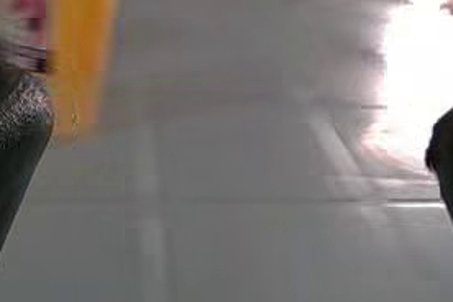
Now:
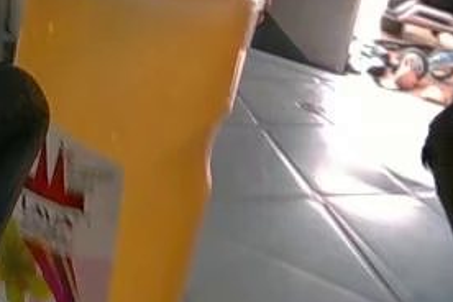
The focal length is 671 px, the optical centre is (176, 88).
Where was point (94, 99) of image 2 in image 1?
out of view
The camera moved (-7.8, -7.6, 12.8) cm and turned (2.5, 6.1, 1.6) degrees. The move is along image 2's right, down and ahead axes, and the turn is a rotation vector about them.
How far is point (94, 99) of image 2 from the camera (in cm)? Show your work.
Same point in image 1: out of view, so can't triangulate
Depth ≈ 15.0 cm
